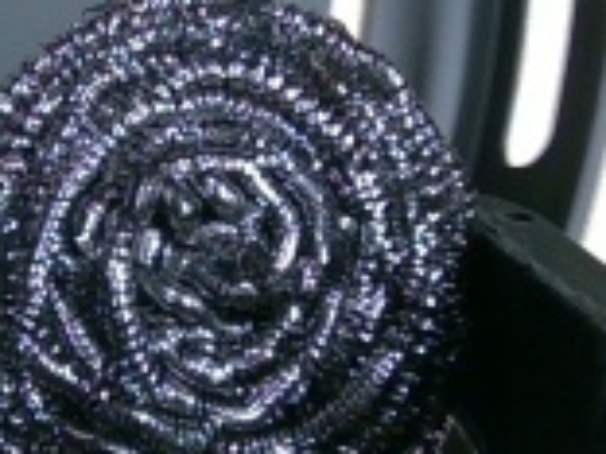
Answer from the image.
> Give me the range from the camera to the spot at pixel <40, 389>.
3.1 in
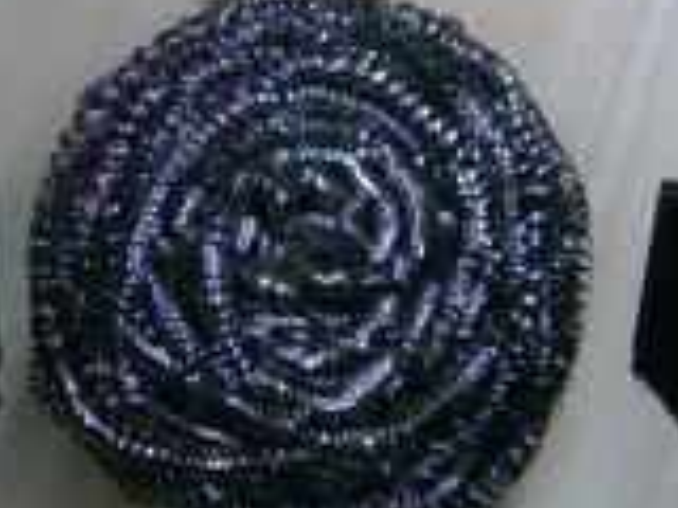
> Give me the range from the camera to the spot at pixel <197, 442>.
3.4 in
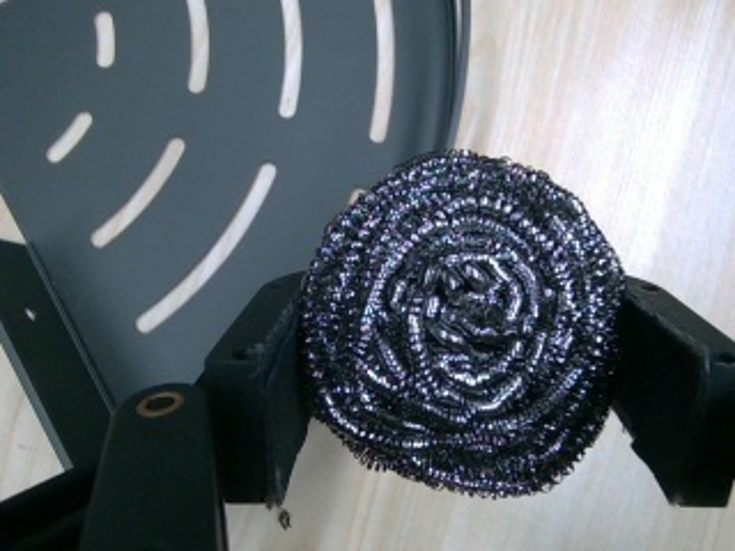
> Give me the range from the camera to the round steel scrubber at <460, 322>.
3.1 in
